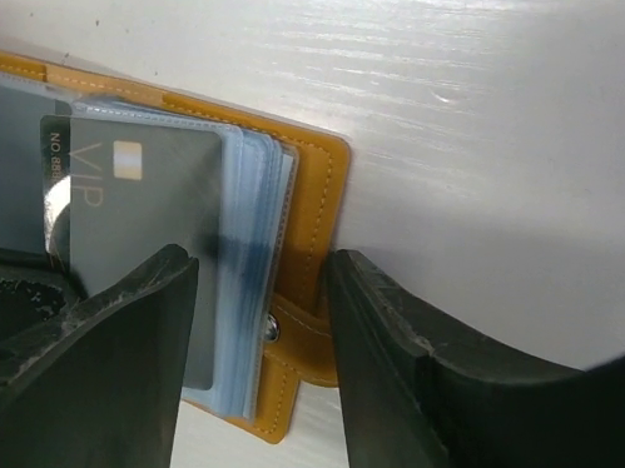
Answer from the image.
Would the dark grey credit card at (x=135, y=203) survive a crop that discards the right half of the image?
=> yes
Starting from the middle of the photo, should the arm slide left or right to avoid the dark grey credit card at (x=135, y=203)?
=> right
